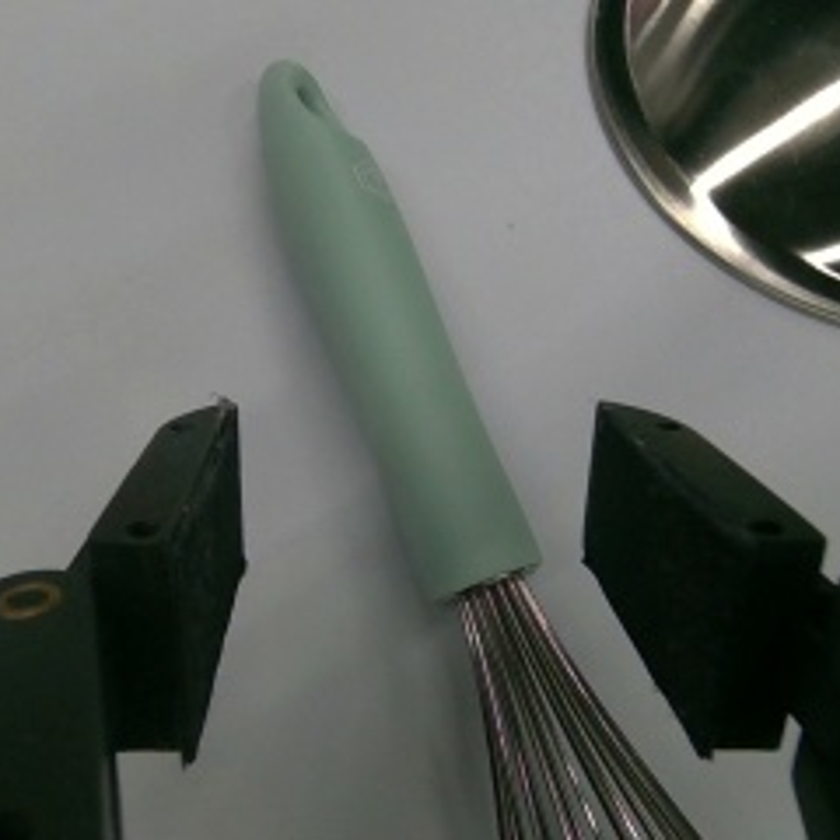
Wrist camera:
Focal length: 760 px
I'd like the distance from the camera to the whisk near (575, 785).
approx. 12.1cm

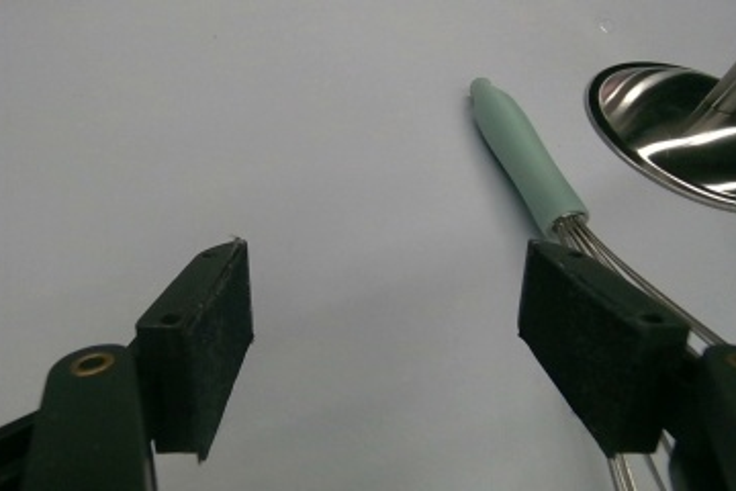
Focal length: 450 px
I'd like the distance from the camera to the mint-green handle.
approx. 24.5cm

